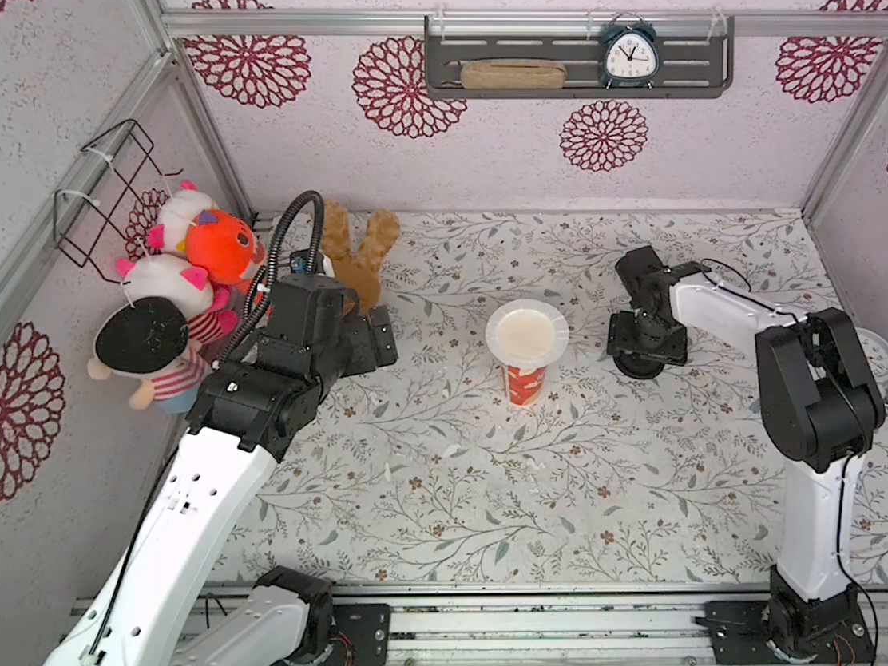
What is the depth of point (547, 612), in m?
0.784
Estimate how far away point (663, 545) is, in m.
0.831
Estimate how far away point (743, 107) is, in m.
1.103
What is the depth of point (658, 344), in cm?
88.7
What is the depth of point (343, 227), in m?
1.070
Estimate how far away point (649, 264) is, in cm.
84.6
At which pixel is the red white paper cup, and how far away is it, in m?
(525, 387), 0.899 m
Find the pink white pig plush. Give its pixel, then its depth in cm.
(203, 304), 88.9 cm
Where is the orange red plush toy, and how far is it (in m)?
(230, 251), 0.947 m
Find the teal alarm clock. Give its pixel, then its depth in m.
(629, 55), 0.914 m
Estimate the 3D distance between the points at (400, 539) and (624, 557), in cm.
31.2
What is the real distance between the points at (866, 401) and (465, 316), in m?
0.660
